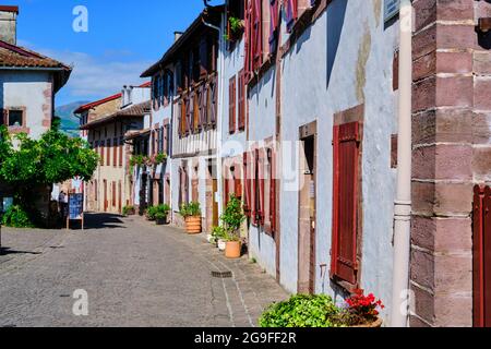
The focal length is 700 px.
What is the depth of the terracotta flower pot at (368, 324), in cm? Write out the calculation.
Opposite edges: (352, 326), (381, 318)
True size ~ 22.8 cm
Size in pixels = sqrt((381 - 352)**2 + (326 - 318)**2) = 30 px
Distance = focal length * true size / size in pixels = 700 * 22.8 / 30 = 532.0 cm
